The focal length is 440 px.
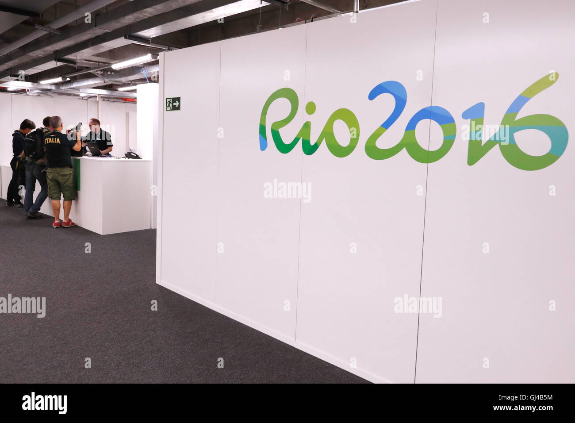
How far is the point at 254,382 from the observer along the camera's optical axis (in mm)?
2689

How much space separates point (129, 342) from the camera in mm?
3160

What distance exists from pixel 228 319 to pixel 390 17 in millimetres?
2571

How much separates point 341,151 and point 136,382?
1.92 meters

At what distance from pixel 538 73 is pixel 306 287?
1895 millimetres

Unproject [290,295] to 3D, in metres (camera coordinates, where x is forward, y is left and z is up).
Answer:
(3.20, -0.02, -0.62)

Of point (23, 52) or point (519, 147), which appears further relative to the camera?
point (23, 52)

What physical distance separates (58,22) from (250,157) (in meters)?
4.30

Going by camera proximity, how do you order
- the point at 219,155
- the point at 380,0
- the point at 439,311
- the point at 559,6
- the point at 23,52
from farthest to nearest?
the point at 23,52
the point at 380,0
the point at 219,155
the point at 439,311
the point at 559,6

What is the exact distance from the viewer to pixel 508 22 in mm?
2092

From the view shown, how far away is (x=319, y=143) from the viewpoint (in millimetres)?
2939

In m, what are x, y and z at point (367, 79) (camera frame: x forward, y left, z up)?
(2.65, -0.49, 0.80)

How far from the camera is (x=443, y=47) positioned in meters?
2.31

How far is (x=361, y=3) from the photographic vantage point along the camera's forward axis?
5.75 meters

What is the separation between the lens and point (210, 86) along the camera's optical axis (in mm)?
3707

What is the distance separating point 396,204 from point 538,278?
32.6 inches

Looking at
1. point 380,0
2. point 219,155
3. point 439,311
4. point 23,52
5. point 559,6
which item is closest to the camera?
point 559,6

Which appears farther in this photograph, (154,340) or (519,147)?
(154,340)

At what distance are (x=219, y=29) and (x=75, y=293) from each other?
5.60 m

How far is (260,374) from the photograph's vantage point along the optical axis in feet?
9.15

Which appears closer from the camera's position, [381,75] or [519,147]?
[519,147]

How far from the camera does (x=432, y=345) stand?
2.46 meters

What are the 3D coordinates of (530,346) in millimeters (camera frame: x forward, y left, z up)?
(2121, -1184, -658)
